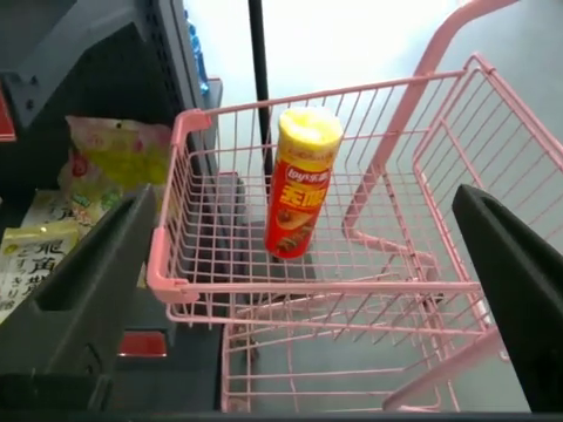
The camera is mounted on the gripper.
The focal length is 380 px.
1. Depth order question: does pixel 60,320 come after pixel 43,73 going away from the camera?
Nope.
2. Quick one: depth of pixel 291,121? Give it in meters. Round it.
0.37 m.
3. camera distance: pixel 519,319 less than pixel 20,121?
Yep.
